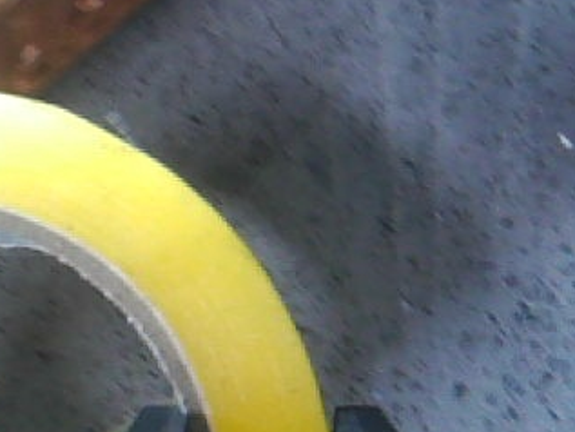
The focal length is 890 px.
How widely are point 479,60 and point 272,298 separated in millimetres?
168

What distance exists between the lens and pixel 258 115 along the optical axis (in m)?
0.258

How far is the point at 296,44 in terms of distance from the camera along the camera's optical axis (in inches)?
10.56

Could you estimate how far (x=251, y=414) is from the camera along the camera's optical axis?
3.98 inches

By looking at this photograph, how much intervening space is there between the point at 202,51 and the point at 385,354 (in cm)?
11.2

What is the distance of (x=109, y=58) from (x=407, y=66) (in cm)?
9.1

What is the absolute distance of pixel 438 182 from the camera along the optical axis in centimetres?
23.8

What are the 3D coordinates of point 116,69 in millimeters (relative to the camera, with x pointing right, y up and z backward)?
(-52, 45, -274)

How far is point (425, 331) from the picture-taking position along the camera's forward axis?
21.9cm

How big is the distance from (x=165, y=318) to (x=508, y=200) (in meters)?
0.149

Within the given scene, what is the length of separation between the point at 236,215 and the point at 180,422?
14.2cm

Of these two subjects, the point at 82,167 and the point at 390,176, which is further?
the point at 390,176

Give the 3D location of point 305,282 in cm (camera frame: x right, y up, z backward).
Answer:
(0.5, -1.7, -23.0)

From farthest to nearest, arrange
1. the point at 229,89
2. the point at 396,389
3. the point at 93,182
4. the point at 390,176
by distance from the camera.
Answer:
the point at 229,89 → the point at 390,176 → the point at 396,389 → the point at 93,182

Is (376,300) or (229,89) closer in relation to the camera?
(376,300)

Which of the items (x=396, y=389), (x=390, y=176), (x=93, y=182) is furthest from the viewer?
(x=390, y=176)

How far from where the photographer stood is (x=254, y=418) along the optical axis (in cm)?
10.1

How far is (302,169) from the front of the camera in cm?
24.7

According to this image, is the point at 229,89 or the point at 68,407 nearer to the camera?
the point at 68,407

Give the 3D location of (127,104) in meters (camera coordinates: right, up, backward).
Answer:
(-0.048, 0.033, -0.268)

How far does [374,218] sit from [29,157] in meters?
0.146

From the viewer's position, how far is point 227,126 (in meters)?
0.258

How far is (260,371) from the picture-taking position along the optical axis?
0.102 m
